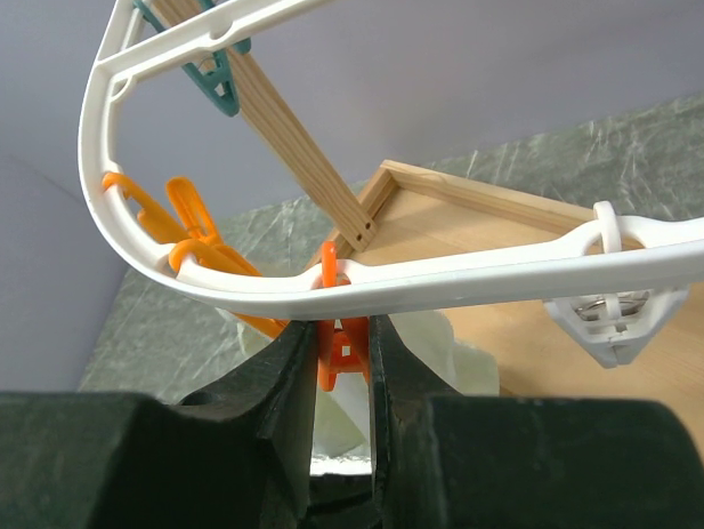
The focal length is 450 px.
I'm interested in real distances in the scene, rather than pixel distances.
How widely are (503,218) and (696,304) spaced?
233mm

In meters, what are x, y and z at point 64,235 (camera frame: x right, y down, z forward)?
(-0.584, -0.058, 0.912)

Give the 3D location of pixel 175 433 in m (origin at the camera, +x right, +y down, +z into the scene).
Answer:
(-0.016, 0.015, 0.040)

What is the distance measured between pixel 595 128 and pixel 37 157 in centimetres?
95.9

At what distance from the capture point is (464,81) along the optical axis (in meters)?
0.594

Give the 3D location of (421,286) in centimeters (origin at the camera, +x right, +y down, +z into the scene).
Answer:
(1.6, 0.5, 10.2)

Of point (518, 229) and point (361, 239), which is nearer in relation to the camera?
point (518, 229)

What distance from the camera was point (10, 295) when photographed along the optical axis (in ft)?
2.660

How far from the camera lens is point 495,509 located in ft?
0.095

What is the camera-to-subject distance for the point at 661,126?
1.825 ft

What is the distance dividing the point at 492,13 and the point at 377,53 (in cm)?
14.7

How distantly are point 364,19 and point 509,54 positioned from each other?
18.6 cm

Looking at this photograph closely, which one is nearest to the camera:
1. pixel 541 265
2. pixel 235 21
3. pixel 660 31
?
pixel 541 265

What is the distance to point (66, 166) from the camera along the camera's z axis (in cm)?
85.8

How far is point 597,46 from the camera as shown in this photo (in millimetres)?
529

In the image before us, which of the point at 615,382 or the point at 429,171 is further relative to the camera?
the point at 429,171

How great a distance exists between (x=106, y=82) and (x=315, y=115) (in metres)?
0.496

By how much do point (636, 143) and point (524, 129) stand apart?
5.77 inches

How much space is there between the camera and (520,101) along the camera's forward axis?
0.606 meters

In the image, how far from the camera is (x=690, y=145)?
52.5 centimetres

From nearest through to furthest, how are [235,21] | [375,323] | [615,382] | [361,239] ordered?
[375,323] < [235,21] < [615,382] < [361,239]

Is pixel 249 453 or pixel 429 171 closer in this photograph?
pixel 249 453

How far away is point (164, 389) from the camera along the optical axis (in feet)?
2.444
